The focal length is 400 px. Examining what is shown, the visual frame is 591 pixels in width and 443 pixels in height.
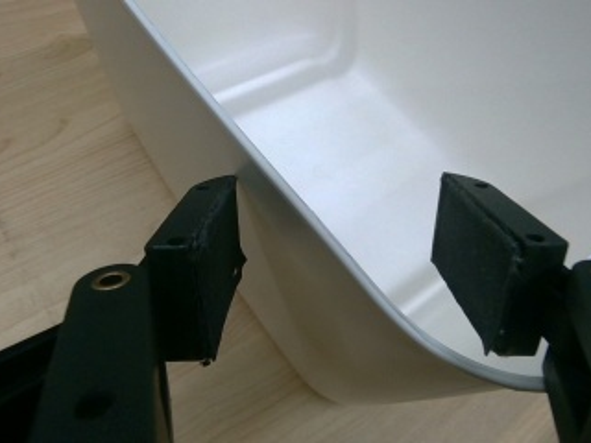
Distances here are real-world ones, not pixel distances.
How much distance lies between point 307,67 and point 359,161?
3.41 inches

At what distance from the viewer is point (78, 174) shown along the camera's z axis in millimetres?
243

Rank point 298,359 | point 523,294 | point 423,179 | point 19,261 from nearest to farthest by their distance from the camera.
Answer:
point 523,294
point 298,359
point 19,261
point 423,179

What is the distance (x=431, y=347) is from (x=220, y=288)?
1.84 inches

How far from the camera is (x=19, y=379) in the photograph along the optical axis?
7.0 cm

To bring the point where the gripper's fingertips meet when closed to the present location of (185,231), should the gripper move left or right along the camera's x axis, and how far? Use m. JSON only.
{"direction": "left", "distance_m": 0.032}

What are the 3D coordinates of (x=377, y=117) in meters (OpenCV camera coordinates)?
(0.059, -0.074, 0.281)

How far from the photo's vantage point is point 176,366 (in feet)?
0.652

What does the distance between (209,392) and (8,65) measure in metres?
0.256

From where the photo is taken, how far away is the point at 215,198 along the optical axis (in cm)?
9.4

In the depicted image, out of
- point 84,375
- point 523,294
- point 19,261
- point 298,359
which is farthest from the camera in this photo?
point 19,261

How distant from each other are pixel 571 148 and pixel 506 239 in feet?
0.640

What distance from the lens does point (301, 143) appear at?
0.873 feet

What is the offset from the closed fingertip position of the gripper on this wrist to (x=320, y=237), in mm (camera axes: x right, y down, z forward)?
(-5, 8, -17)

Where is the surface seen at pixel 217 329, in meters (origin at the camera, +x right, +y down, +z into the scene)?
(-0.017, 0.023, 0.087)

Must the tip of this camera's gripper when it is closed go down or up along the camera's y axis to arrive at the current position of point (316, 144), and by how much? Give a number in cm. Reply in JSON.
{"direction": "up", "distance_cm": 4.6}

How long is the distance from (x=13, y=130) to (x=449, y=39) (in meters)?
0.285

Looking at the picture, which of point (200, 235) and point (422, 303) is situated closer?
point (200, 235)

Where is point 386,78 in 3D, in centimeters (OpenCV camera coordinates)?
(6.7, -10.4, 28.8)

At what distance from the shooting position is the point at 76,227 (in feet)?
0.742

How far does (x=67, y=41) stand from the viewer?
0.973 ft

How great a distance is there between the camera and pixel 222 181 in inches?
4.05

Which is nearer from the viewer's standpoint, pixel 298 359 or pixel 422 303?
pixel 298 359

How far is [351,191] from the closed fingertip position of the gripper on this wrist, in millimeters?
147

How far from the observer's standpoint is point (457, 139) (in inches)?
10.56

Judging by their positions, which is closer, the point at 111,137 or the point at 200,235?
the point at 200,235

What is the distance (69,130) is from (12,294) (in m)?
0.108
